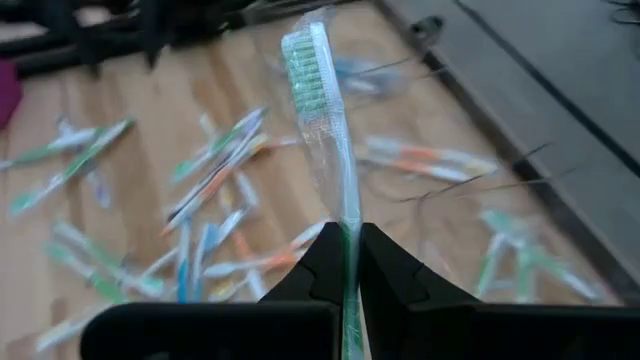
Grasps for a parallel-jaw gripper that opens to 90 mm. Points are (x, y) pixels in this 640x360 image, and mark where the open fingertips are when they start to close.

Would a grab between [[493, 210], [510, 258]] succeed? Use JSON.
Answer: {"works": true}

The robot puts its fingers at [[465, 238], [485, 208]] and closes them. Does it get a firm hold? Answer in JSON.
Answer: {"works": true}

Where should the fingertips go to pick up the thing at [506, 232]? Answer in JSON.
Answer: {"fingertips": [[497, 252], [511, 218]]}

